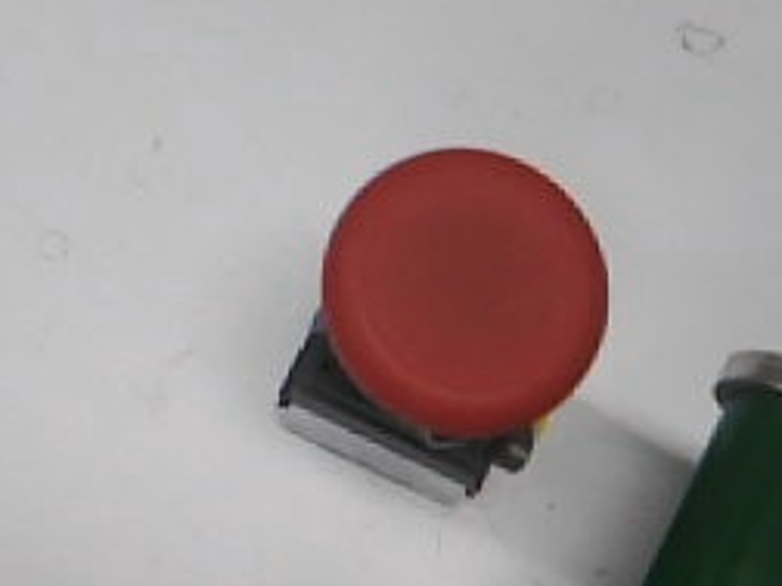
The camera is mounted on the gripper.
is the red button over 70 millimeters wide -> No
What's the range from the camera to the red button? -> 198 millimeters
